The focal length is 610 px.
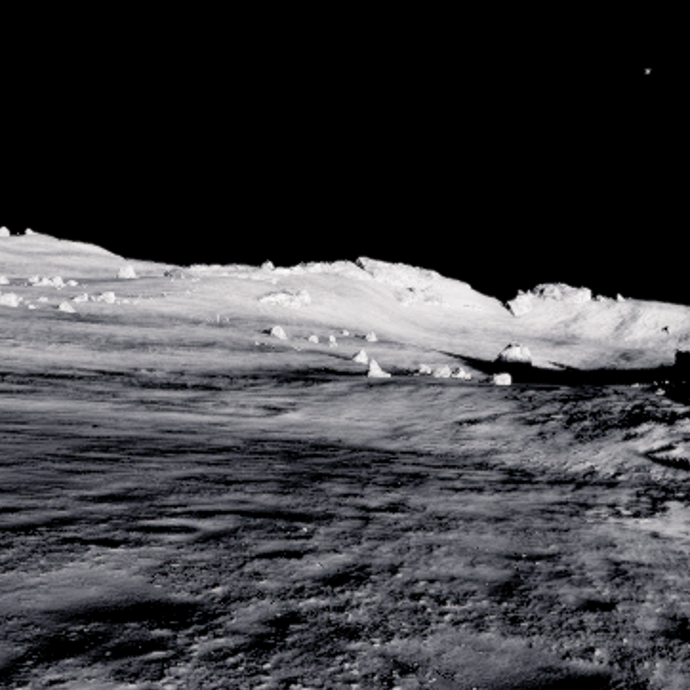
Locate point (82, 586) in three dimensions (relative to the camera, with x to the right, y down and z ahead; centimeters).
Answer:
(-268, 254, 644)

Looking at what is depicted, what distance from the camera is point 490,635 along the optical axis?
234 inches

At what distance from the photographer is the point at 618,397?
1178 inches

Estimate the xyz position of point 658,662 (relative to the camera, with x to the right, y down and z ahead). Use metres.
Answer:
(3.18, 3.23, 5.54)

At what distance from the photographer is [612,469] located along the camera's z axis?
19.0 meters

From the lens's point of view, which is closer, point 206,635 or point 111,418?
point 206,635

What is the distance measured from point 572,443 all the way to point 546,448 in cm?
139

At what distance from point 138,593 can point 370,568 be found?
2.85 metres

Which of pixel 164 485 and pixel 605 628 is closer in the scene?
pixel 605 628

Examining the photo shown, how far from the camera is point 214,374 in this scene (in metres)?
37.5

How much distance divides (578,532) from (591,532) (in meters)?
0.35

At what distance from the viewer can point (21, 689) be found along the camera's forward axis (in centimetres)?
449

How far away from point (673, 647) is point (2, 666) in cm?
634

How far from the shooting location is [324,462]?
15792 mm

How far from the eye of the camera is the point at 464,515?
11369 mm

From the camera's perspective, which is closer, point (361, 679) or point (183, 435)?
point (361, 679)

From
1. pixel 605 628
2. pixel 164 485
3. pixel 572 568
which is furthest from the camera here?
pixel 164 485

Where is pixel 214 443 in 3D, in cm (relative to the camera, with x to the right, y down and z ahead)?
(-356, 284, 1736)

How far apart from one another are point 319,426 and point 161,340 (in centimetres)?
3437

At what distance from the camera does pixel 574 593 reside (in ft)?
24.4

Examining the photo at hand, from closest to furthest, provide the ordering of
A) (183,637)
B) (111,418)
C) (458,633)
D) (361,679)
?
(361,679) < (183,637) < (458,633) < (111,418)

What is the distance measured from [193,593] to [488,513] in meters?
7.03

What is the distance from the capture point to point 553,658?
216 inches
